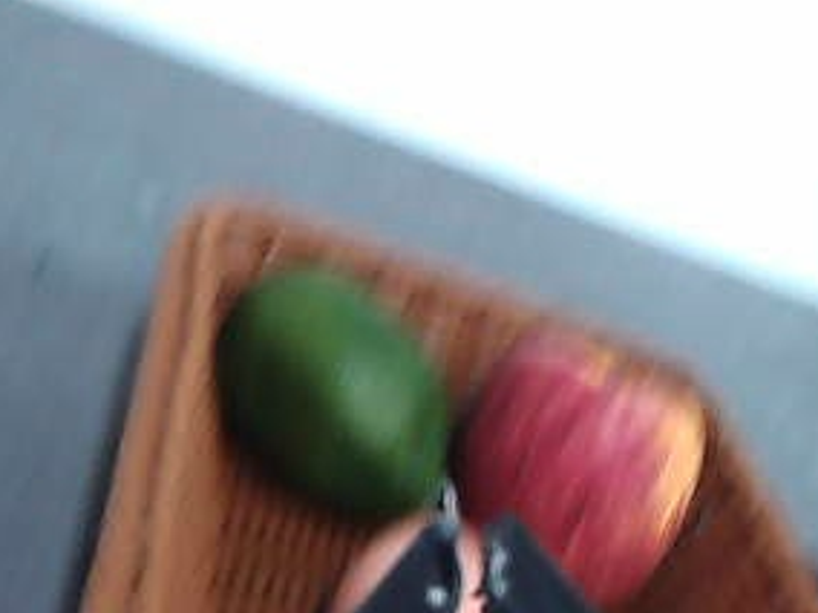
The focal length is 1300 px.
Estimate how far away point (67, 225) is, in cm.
48.9
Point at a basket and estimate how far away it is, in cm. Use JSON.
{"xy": [220, 565], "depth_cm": 34.2}
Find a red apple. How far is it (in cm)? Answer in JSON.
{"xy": [577, 441], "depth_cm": 36.2}
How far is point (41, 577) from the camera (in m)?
0.326
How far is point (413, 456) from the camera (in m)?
0.367
